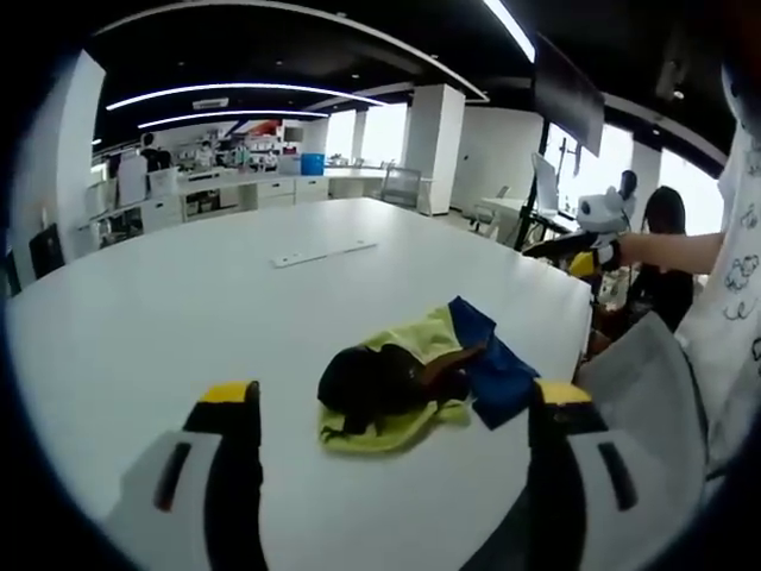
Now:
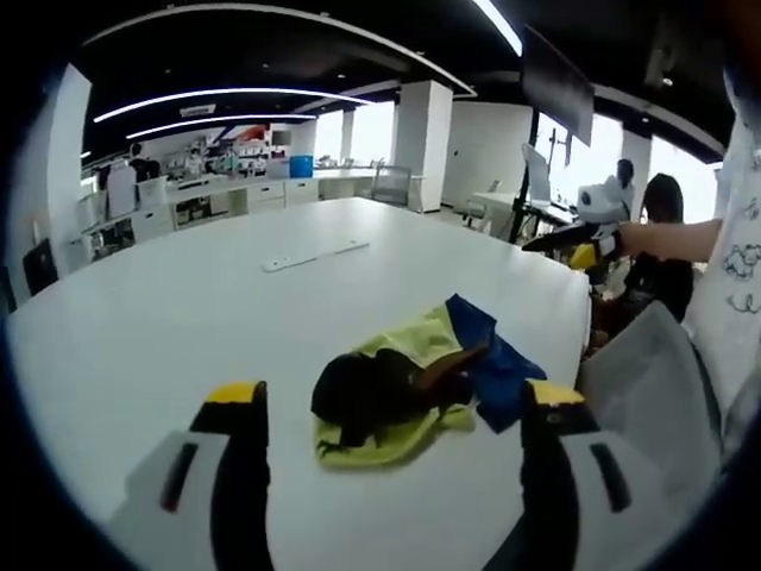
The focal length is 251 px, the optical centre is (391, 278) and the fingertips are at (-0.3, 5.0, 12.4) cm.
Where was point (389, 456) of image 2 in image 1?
[389, 444]
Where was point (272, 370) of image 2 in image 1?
[273, 368]
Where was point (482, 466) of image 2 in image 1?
[475, 459]
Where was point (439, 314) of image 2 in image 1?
[441, 315]
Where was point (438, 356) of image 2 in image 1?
[438, 354]
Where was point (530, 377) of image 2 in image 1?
[536, 378]
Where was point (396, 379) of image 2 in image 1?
[399, 373]
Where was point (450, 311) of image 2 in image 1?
[452, 312]
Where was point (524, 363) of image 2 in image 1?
[520, 365]
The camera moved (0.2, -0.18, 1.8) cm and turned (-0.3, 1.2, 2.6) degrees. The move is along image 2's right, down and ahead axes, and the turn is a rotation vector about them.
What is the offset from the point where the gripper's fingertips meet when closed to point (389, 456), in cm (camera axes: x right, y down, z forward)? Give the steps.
In image 1: (389, 444)
Lens distortion: too large to triangulate
Estimated depth ≈ 18.4 cm
Right of the camera ≈ -0.2 cm
Down from the camera ≈ 16.0 cm
From the fingertips = (right, down, depth) - fingertips = (-0.2, 16.0, 18.4) - (-0.3, 5.0, 12.4) = (0.1, 11.0, 6.0) cm
Between the fingers? no
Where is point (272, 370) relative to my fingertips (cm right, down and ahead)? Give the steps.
In image 1: (273, 368)
Lens distortion: too large to triangulate
Estimated depth ≈ 26.8 cm
Right of the camera ≈ -14.5 cm
Down from the camera ≈ 11.3 cm
From the fingertips = (right, down, depth) - fingertips = (-14.5, 11.3, 26.8) - (-0.3, 5.0, 12.4) = (-14.2, 6.3, 14.4) cm
Between the fingers? no
